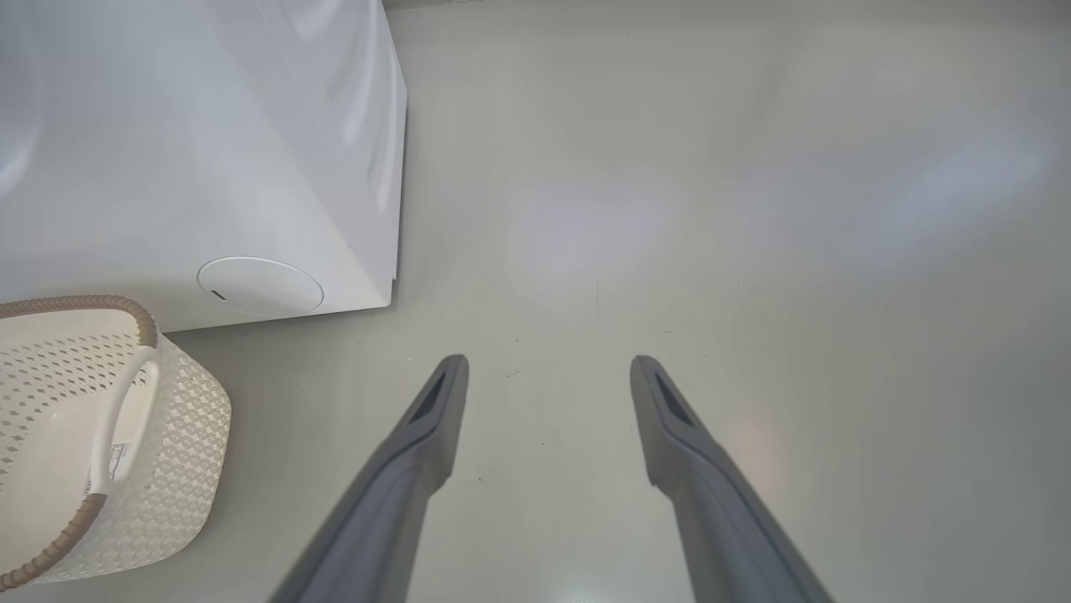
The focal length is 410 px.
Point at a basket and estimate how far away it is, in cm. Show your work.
Position in the image: (166, 418)
Endpoints: (115, 296), (115, 572)
Size in the image = 572 - 296 = 276 px
True size: about 20.7 cm
Depth = focal length * true size / size in the image = 410 * 20.7 / 276 = 30.8 cm
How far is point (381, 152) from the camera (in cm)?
46.0
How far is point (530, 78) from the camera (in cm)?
70.7
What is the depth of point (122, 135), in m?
0.24
